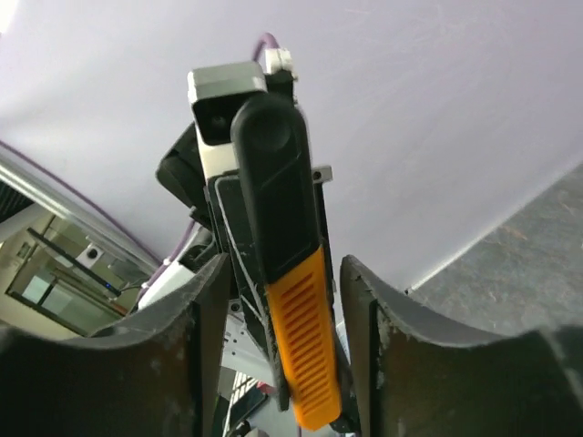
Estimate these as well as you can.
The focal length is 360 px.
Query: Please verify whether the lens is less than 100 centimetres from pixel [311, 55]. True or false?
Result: True.
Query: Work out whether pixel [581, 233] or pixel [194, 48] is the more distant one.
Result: pixel [194, 48]
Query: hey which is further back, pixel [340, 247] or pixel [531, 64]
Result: pixel [340, 247]
